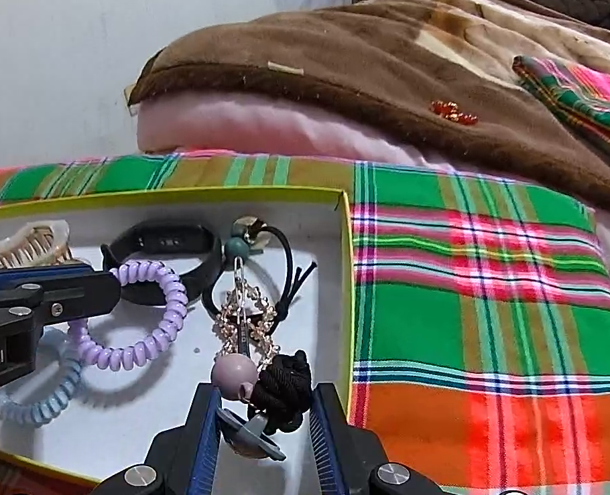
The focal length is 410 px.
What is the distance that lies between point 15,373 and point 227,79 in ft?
1.248

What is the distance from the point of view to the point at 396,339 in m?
0.175

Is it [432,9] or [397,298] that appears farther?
[432,9]

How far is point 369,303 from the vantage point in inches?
7.49

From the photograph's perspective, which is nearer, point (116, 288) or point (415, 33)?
point (116, 288)

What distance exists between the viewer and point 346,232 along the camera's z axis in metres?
0.187

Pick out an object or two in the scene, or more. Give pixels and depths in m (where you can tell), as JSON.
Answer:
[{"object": "purple coil hair tie", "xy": [141, 349]}, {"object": "gold chain", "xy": [249, 314]}, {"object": "plaid cloth", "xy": [478, 325], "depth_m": 0.180}, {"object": "light blue coil tie", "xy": [40, 398]}, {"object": "pink bead", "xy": [234, 370], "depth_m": 0.121}, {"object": "black fitness band", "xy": [163, 247]}]

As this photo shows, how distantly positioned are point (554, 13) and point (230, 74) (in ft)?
4.810

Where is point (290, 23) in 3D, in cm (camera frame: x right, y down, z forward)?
(-1.2, -30.1, 49.3)

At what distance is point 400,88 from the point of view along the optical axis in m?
0.433

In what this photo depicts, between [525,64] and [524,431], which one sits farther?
[525,64]

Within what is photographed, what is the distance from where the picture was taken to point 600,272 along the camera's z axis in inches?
7.94

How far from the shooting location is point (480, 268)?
207mm

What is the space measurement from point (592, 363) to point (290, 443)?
14.8 centimetres

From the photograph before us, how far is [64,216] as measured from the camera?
0.226m

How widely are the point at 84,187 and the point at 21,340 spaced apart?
223 millimetres

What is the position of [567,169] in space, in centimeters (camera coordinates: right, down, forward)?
(24.6, -7.8, 32.5)

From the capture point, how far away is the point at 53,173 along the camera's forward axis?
301 mm
